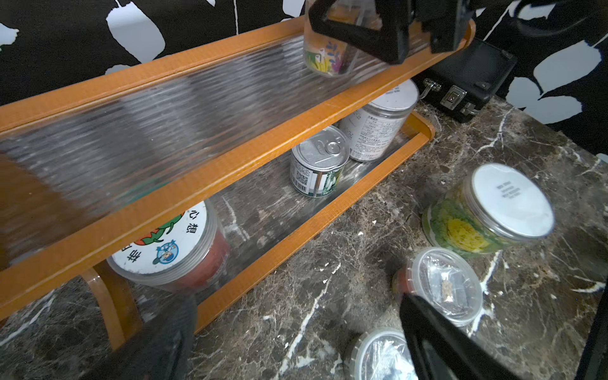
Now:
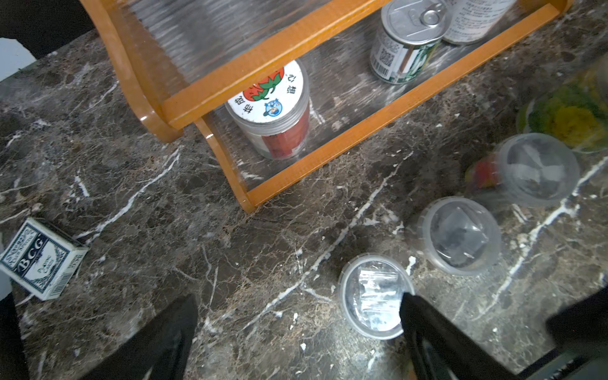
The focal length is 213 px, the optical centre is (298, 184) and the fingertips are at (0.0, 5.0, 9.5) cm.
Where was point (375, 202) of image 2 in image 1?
[307, 331]
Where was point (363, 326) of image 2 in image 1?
out of view
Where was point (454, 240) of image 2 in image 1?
out of view
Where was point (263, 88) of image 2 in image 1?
[159, 228]
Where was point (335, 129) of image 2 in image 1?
[261, 245]
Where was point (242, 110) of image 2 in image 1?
[126, 258]
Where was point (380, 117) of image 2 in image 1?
[303, 232]
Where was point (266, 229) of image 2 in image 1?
out of view
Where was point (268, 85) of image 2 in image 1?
[166, 225]
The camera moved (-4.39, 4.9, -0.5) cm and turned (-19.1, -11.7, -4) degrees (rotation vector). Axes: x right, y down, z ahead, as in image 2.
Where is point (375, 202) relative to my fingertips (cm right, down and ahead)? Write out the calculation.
Match in image 1: (307, 331)
Lens distortion: small, but non-square pixels can throw off triangulation
Depth ≈ 27.4 cm
Right of the camera ≈ 9.8 cm
Down from the camera ≈ 2.2 cm
Offset = (right, down, depth) - fingertips = (9.8, 2.2, 27.4) - (0.0, 5.0, 9.5) = (9.8, -2.8, 17.9) cm
Between the fingers? no
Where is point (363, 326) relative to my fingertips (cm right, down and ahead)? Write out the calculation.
Match in image 1: out of view, so can't triangulate
Depth ≈ 19.0 cm
Right of the camera ≈ 5.8 cm
Down from the camera ≈ 11.8 cm
Offset = (right, down, depth) - fingertips = (5.8, 11.8, 19.0) - (0.0, 5.0, 9.5) = (5.8, 6.8, 9.5) cm
Between the fingers? no
